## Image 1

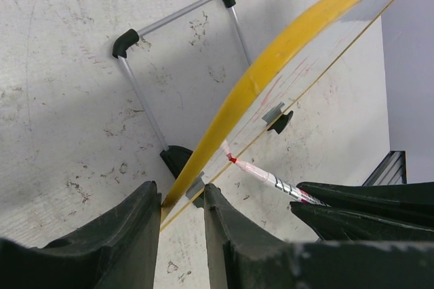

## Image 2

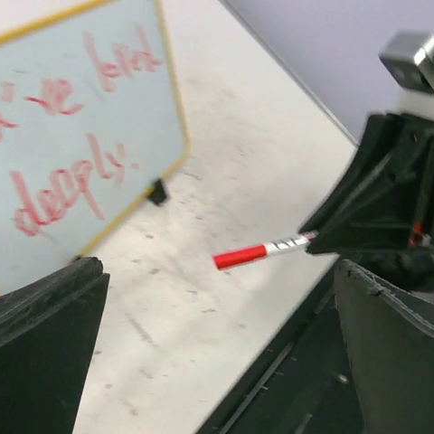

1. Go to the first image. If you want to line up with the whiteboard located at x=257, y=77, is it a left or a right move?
Right.
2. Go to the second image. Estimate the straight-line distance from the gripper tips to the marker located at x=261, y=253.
Looks like 15.1 centimetres.
